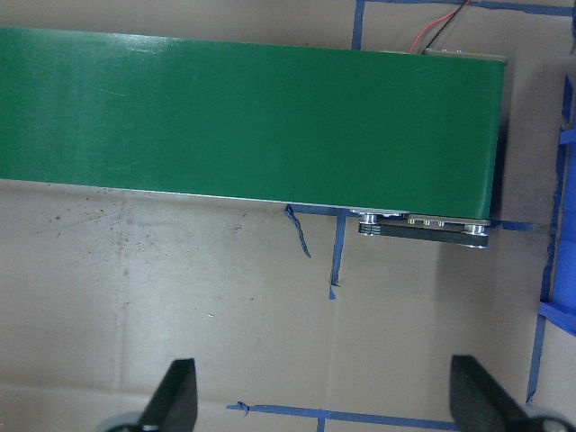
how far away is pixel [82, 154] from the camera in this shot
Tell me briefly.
Pixel [82, 154] sits about 16.1 inches away.
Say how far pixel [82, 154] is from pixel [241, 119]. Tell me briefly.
Best guess: 6.3 inches.
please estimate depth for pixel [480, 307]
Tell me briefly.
It's about 18.6 inches away.
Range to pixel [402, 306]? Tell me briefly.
It's 18.7 inches away.
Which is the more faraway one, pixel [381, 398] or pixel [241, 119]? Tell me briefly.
I think pixel [381, 398].
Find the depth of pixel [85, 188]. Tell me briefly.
Estimated at 19.0 inches.
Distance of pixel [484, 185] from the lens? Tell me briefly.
Its depth is about 15.6 inches.
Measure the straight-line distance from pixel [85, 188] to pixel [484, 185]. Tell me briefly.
approx 16.8 inches
